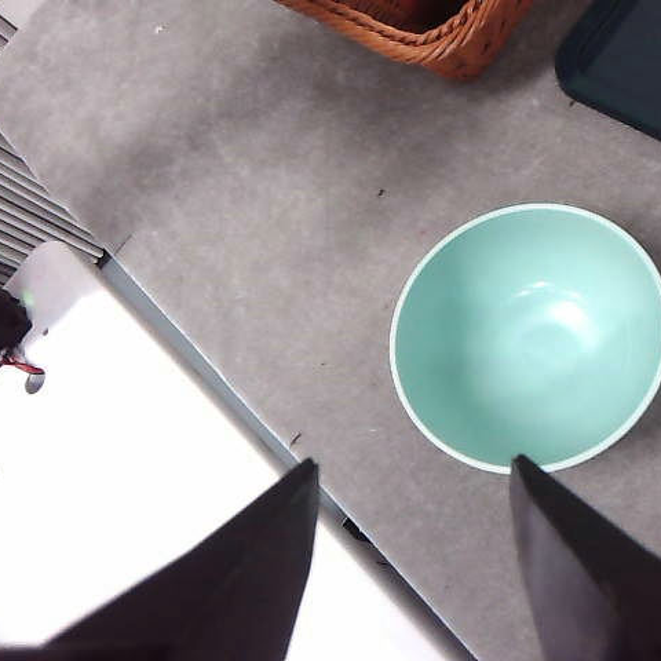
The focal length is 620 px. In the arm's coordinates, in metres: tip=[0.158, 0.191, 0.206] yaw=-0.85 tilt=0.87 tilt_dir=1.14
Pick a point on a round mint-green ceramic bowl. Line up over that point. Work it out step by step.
Round mint-green ceramic bowl: pixel (532, 335)
Going straight down, the gripper lands at: (589, 544)
Error right in the image ≈ -0.017 m
Error up in the image ≈ 0.100 m
Image right, in the arm's axes = (cos(yaw), sin(yaw)) = (cos(-0.85), sin(-0.85)) = (0.660, -0.751)
Image up, in the arm's axes = (-sin(yaw), cos(yaw)) = (0.751, 0.660)
Move = error right × image right + error up × image up = -0.017 × (0.660, -0.751) + 0.100 × (0.751, 0.660) = (0.064, 0.079) m
New position = tip + move = (0.158, 0.191) + (0.064, 0.079) = (0.222, 0.270) m
Length of the move = √(0.064² + 0.079²) = 0.102 m
Lined up already (within 0.02 m)? 0.102 ≥ 0.02, so no
